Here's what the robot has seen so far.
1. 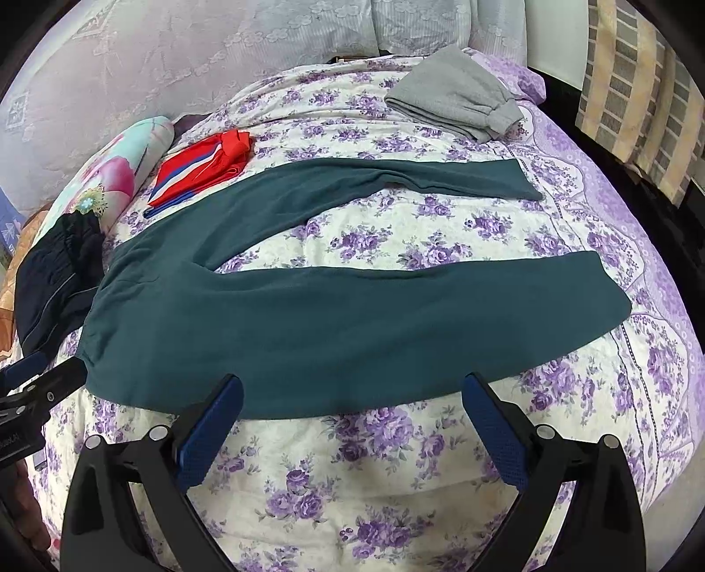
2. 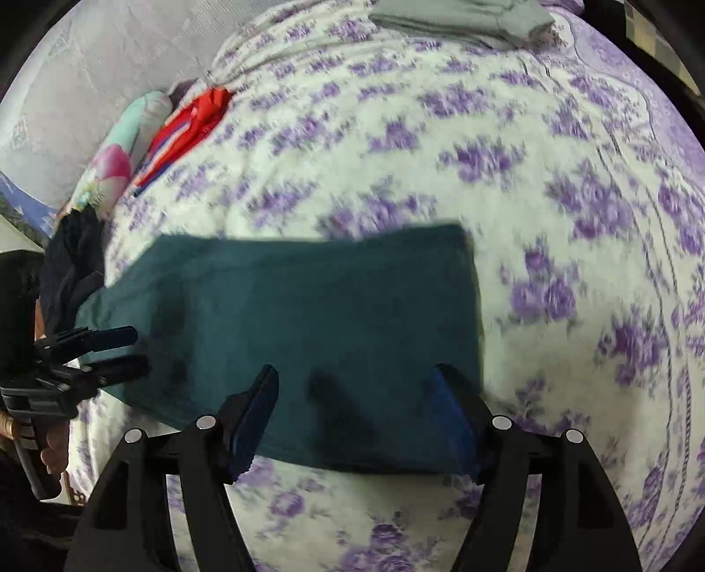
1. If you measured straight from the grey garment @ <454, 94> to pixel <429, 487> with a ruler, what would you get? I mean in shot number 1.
24.1 inches
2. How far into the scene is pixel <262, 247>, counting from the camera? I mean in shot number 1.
11.8 inches
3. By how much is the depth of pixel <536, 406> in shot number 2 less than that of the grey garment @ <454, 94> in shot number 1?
11.7 inches
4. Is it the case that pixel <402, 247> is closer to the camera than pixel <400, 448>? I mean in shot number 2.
no
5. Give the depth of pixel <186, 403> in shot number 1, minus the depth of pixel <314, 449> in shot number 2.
2.8 inches
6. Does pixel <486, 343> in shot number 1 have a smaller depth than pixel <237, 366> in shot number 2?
no
